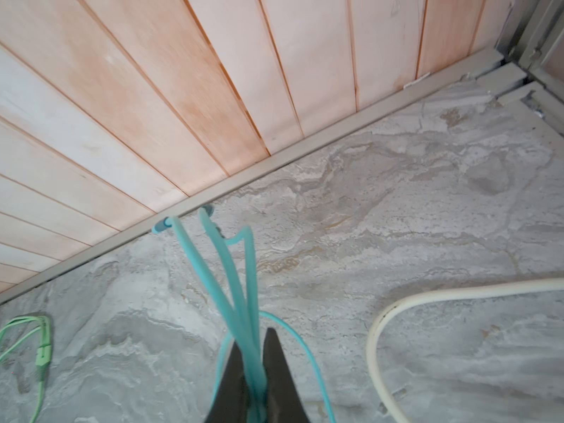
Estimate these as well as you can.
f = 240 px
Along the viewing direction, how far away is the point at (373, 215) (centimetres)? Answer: 23.3
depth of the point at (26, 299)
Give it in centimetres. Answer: 36.1
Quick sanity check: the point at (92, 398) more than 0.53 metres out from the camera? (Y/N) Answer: N.
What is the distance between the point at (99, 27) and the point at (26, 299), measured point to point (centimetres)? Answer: 45.1
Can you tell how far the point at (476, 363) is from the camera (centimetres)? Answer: 17.5
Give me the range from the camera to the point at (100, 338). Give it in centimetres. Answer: 28.1
